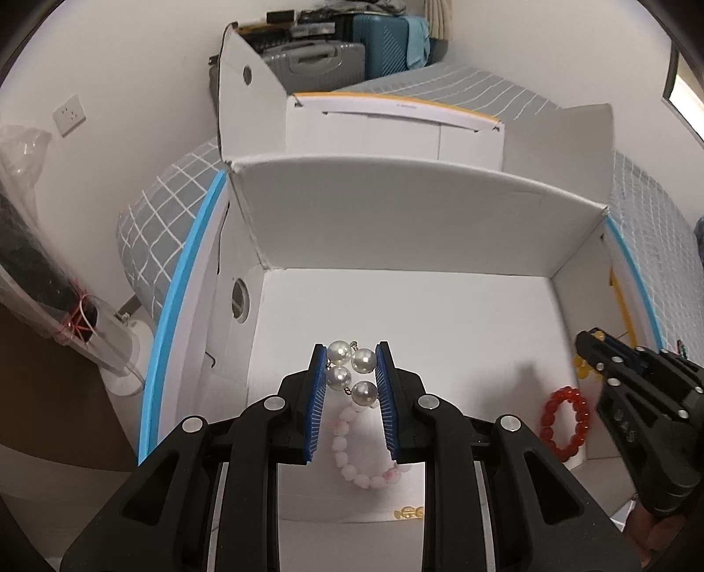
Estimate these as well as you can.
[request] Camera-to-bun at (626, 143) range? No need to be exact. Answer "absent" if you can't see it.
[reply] absent
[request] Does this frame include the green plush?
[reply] no
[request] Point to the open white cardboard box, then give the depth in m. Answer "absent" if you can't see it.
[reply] (396, 211), 0.19 metres
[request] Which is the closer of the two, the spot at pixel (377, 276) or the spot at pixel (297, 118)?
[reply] the spot at pixel (377, 276)
